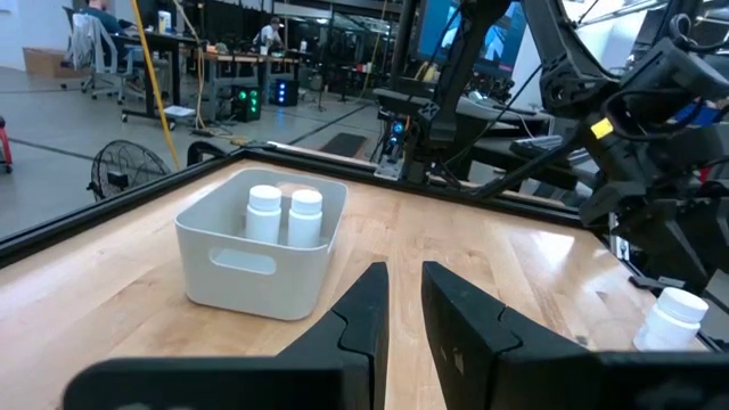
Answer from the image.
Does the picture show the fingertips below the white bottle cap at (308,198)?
yes
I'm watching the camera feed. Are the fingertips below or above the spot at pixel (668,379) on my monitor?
above
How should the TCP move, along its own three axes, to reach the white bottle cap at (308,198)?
left 3.2 inches, down 3.2 inches and forward 12.5 inches
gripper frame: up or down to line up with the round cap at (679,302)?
down
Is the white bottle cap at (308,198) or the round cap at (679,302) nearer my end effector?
the white bottle cap
